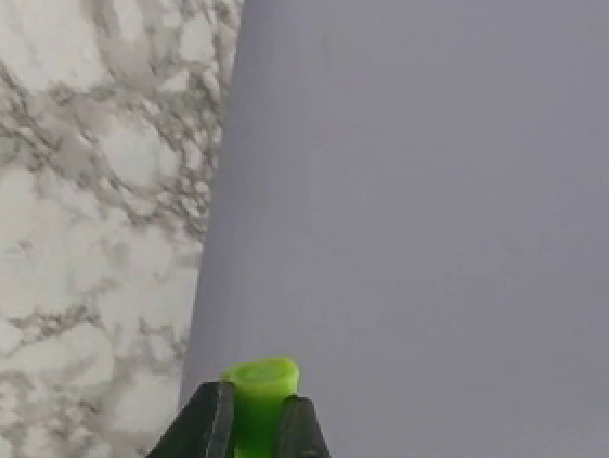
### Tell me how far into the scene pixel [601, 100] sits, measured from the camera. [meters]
approximately 0.702 m

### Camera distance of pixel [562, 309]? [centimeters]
approximately 70.3 cm

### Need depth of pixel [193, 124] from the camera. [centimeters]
approximately 72.7 cm

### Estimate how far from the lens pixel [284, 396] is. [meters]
approximately 0.132 m

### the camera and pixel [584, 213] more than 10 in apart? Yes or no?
yes

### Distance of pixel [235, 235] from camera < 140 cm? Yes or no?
yes

